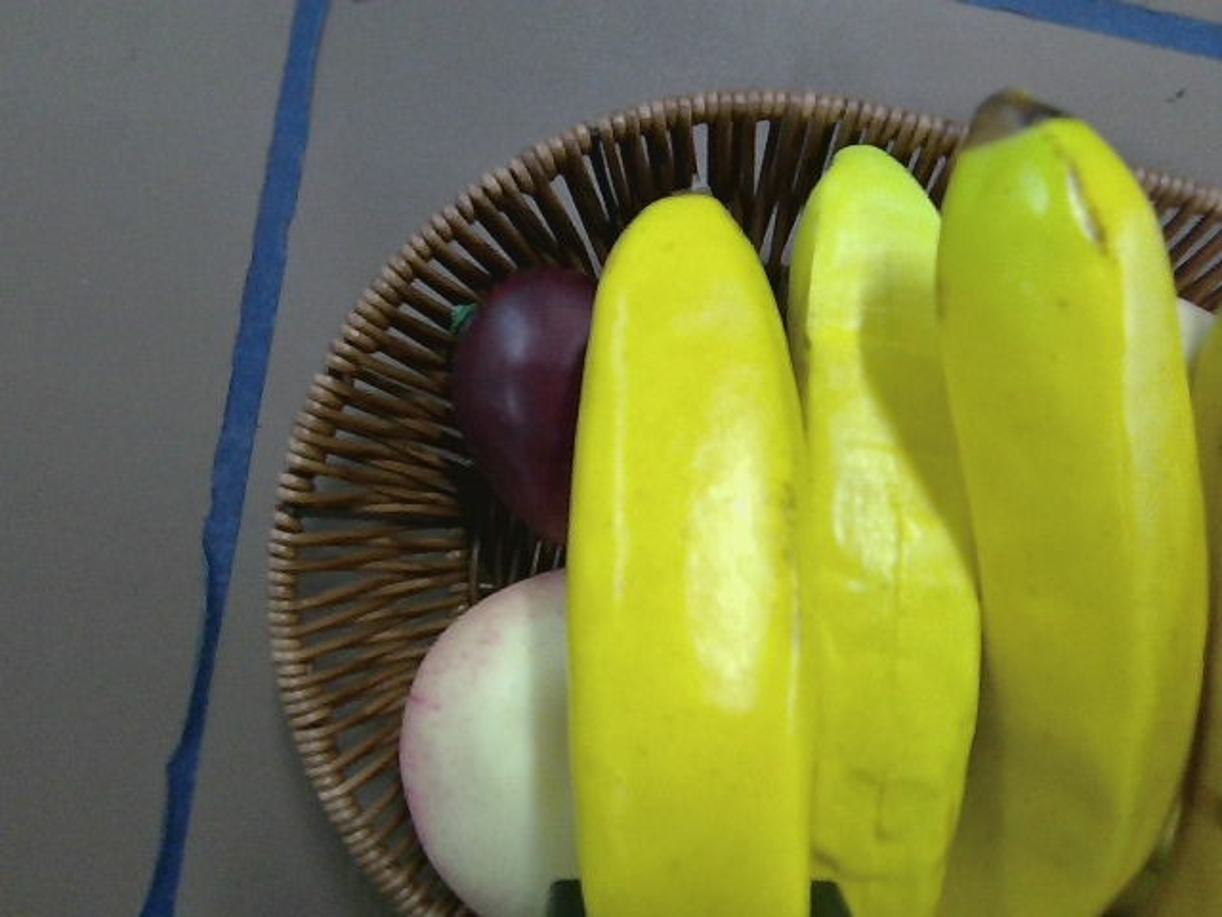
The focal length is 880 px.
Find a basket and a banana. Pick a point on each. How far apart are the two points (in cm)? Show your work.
Basket: pixel (392, 535), depth ≈ 22.3 cm
Banana: pixel (690, 744), depth ≈ 12.7 cm
Offset in the image plane ≈ 7.0 cm
Depth offset = 22.3 − 12.7 = 9.6 cm
Straight-line distance = √(offset in the image plane² + depth offset²) = √(7.0² + 9.6²) = 11.9 cm
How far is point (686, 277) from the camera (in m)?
0.153
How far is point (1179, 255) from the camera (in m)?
0.218
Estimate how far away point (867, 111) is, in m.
0.201
